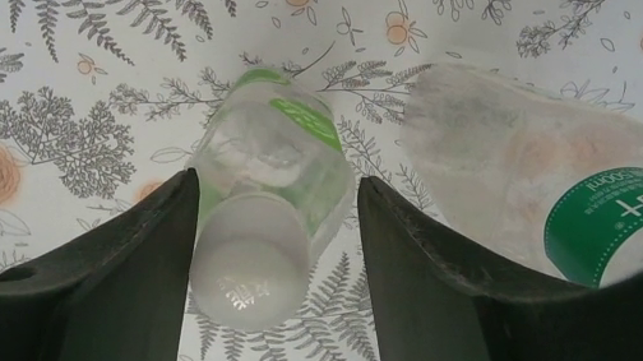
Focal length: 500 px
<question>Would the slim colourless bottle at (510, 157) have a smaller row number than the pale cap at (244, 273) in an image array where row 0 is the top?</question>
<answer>Yes</answer>
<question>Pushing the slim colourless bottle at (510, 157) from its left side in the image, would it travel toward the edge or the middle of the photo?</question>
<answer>The edge</answer>
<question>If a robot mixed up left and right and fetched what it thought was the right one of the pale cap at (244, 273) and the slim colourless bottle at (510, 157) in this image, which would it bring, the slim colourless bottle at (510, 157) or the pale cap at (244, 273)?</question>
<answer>The pale cap</answer>
